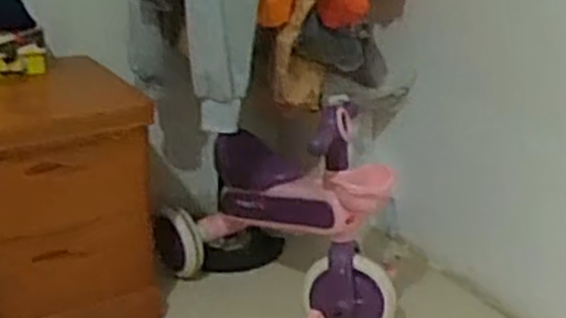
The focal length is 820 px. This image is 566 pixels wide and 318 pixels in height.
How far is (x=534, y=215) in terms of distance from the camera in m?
1.60

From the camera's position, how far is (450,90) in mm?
1815

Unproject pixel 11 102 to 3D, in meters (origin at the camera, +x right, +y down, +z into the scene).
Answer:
(-0.624, -0.130, 1.946)

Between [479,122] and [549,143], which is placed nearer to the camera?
[549,143]

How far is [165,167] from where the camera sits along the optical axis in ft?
7.89

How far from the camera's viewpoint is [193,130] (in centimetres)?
233.6

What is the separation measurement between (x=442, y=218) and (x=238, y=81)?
23.93 inches

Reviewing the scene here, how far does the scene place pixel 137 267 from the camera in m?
1.85

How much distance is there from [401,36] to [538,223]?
2.182 feet

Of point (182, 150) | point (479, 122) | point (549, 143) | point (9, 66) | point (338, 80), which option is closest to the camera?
point (549, 143)

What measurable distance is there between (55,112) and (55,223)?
0.38m

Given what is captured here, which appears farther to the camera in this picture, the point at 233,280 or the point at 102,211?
the point at 233,280

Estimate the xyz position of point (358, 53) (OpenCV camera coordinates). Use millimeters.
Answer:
(198, -274, 2127)

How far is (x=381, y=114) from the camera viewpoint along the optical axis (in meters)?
2.13

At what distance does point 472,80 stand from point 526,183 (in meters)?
0.24

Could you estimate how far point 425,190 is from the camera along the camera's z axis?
198.2cm

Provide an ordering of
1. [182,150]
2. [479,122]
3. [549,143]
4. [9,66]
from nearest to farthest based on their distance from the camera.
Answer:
[549,143]
[479,122]
[9,66]
[182,150]

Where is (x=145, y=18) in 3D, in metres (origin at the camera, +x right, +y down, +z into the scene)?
(-0.311, -0.319, 1.899)

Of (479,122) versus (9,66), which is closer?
(479,122)

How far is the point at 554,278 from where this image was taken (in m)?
1.59

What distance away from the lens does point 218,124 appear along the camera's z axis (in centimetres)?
168.4

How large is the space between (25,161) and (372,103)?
887 millimetres

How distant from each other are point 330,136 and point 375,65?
0.61 metres
